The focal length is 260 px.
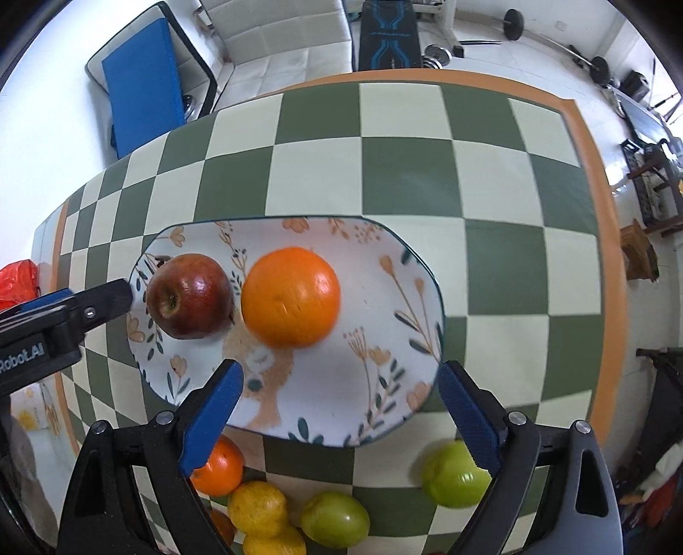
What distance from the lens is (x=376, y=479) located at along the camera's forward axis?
0.587ft

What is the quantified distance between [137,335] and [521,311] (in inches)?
13.41

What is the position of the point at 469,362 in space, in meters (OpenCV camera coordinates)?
(0.098, 0.054, 0.175)

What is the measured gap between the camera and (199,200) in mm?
220

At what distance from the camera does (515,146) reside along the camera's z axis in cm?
17.7

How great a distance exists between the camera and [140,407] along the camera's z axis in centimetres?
22.1

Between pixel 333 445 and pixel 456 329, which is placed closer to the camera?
pixel 333 445

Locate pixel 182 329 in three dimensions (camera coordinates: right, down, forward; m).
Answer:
(-0.104, 0.026, 0.152)

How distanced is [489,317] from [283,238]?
0.164 m

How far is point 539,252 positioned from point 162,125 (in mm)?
922

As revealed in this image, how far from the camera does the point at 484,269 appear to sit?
0.178 metres

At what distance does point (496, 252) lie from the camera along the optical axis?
0.581 feet

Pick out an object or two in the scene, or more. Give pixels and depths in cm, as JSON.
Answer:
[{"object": "dark red apple", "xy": [190, 296], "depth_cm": 14.8}, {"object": "small tangerine", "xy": [220, 468], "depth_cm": 16.2}, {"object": "large round orange", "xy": [291, 296], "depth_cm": 14.1}, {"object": "green-and-cream checkered table", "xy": [406, 179], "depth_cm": 19.1}]

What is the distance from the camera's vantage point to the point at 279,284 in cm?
14.2

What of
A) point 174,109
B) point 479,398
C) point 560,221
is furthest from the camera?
point 174,109

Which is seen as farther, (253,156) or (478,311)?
(253,156)

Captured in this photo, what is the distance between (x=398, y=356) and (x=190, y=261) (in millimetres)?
154

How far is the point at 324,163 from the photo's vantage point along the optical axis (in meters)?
0.202
